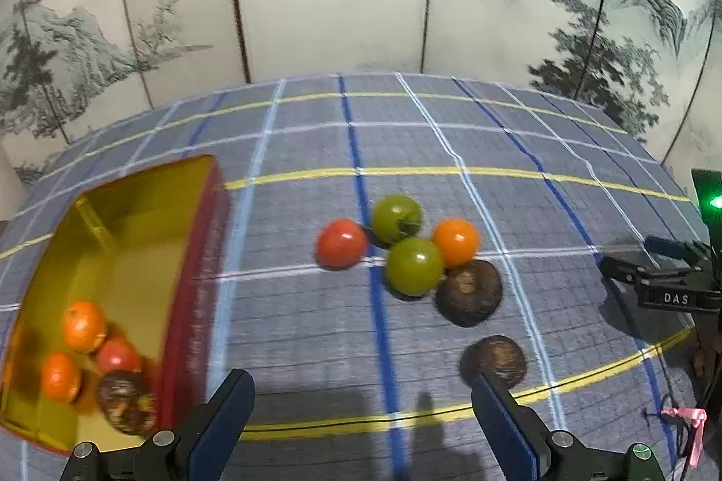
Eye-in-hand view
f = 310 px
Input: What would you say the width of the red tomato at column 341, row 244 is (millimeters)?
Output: ~37mm.
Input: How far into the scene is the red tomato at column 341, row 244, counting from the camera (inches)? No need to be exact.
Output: ~8in.
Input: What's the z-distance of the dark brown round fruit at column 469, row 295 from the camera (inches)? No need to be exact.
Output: ~7in.
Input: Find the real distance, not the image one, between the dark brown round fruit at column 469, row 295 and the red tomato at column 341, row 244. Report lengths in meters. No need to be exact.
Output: ~0.09m.
